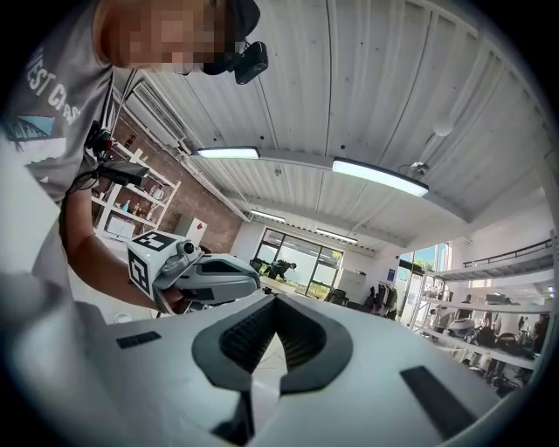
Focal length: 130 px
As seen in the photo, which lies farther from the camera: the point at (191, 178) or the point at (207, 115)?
The point at (191, 178)
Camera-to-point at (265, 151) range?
2.01 m
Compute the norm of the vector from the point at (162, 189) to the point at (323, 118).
3.35 m
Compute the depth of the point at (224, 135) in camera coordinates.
2.01 m
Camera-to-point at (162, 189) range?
2.37 m
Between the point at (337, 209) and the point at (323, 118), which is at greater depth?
The point at (337, 209)
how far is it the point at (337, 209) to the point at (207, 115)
3.26 m
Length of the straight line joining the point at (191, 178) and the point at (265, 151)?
2.45 m
